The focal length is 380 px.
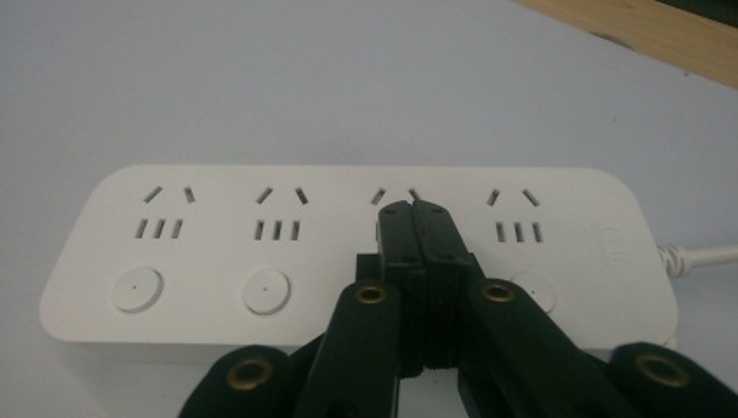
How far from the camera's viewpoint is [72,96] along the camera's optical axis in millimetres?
208

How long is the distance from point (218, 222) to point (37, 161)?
12.8 cm

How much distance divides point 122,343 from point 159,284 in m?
0.019

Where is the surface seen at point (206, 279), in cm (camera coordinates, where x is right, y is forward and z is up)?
(-5.2, 12.1, -2.2)

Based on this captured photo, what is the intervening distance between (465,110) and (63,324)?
187 millimetres

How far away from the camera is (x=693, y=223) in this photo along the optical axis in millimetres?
165

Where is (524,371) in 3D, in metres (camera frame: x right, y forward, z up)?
(0.023, 0.054, -0.023)

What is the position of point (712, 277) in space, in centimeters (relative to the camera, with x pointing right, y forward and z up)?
(14.0, 15.2, -2.7)

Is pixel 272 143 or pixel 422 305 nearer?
pixel 422 305

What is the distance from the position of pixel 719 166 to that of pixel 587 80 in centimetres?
7.4

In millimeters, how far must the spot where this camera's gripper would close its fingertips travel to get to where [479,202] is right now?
39

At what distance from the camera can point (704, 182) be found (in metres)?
0.175

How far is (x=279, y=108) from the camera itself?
19.9cm

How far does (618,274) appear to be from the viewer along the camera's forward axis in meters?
0.120

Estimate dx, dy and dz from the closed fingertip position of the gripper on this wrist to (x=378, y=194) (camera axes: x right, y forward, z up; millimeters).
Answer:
(-5, 24, 14)

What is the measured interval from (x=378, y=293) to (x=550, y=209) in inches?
3.42

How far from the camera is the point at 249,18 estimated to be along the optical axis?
0.780 feet

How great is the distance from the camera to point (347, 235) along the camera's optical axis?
0.420 feet

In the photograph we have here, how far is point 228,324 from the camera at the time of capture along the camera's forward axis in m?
0.114

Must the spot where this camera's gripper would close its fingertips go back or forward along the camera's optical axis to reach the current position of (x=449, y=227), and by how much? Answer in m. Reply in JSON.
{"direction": "back", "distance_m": 0.023}

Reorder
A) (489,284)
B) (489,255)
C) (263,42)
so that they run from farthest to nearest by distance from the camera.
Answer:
1. (263,42)
2. (489,255)
3. (489,284)

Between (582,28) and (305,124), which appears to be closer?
(305,124)

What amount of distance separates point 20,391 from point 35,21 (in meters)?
0.232

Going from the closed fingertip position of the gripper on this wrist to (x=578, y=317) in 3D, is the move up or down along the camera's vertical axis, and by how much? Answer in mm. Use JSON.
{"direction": "down", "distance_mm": 24}

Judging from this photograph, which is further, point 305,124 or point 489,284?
point 305,124

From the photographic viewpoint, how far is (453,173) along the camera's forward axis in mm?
140

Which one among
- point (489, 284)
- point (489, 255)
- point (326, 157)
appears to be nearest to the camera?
point (489, 284)
